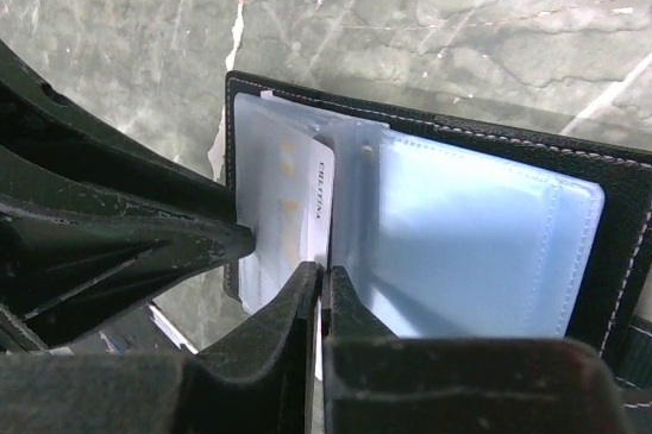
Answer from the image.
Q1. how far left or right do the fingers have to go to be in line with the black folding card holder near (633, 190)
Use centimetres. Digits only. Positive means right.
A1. +6.4

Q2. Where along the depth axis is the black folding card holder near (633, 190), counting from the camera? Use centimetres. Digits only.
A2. 9.6

